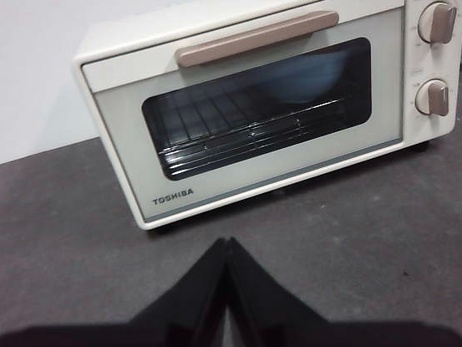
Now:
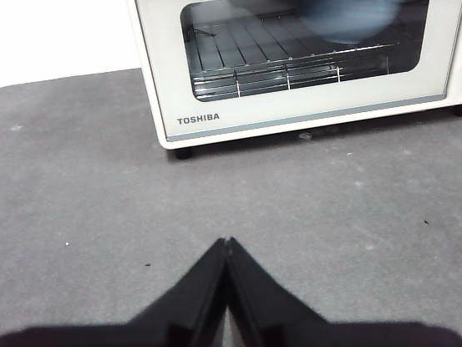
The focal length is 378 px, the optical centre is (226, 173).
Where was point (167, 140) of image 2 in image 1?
[145, 221]
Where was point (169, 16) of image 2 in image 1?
[131, 110]
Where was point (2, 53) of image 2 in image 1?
out of view
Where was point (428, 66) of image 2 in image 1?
[380, 115]
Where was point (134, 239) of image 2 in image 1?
hidden
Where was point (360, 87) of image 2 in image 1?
[322, 143]
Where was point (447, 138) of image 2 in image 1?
[411, 177]
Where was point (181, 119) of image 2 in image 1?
[156, 200]
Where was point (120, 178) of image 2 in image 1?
[103, 265]
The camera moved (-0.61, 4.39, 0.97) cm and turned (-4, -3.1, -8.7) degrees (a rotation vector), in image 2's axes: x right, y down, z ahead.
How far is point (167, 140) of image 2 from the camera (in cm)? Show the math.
Same point in image 1: (145, 221)
Lens distortion: small
Corrected for the turn = (145, 221) rotated by (4, 3.1, 8.7) degrees = (162, 183)
Shift in y = 183 - 140 = 43 px
Pixels from centre = 183 - 173 = 10 px
Depth = (focal length · move down - pixels from centre · move ahead) / shift = (378 · 4.39 - 10 · 0.97) / 43 = (1659.42 - 9.7) / 43 = 1649.72 / 43 = 38.4 cm
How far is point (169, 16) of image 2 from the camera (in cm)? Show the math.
Same point in image 1: (131, 110)
Lens distortion: small
Corrected for the turn = (131, 110) rotated by (4, 3.1, 8.7) degrees = (164, 71)
Shift in y = 71 - 16 = 55 px
Pixels from centre = 71 - 173 = -102 px
Depth = (focal length · move down - pixels from centre · move ahead) / shift = (378 · 4.39 - (-102) · 0.97) / 55 = (1659.42 - (-98.94)) / 55 = 1758.36 / 55 = 32.0 cm
